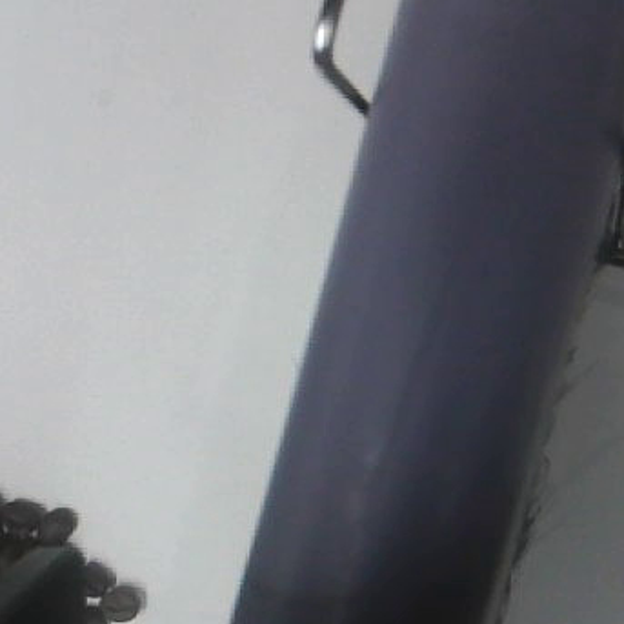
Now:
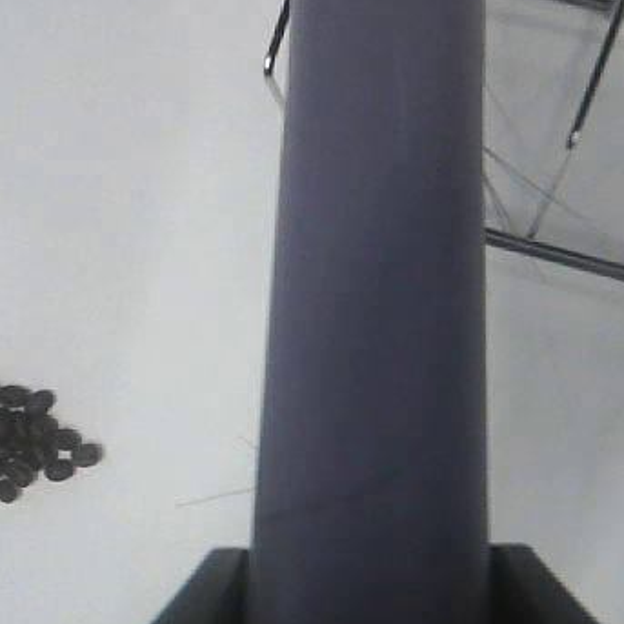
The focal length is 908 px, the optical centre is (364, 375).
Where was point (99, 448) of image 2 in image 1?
[139, 594]
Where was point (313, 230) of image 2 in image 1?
moved
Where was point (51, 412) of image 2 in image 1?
[74, 539]
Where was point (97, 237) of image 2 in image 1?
[127, 289]
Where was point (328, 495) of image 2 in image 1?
moved
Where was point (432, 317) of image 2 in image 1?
moved
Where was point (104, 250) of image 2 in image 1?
[137, 307]
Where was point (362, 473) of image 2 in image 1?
moved
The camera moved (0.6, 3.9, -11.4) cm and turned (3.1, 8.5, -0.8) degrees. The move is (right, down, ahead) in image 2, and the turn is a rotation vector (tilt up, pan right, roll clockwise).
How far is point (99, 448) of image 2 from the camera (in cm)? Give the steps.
Same point in image 1: (139, 594)
Lens distortion: small
Corrected for the turn = (139, 594) rotated by (-3.1, -8.5, 0.8) degrees = (-19, 655)
Disparity in y = 655 - 448 = 207 px
Pixels from centre = 655 - 375 = 280 px
Depth = (focal length × move down - pixels from centre × move ahead) / disparity = (908 × 3.9 - 280 × (-11.4)) / 207 = (3541.2 - (-3192)) / 207 = 6733.2 / 207 = 32.5 cm
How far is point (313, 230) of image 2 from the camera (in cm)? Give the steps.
Same point in image 1: it moved, so can't triangulate
Depth by eye ≈ 11.0 cm
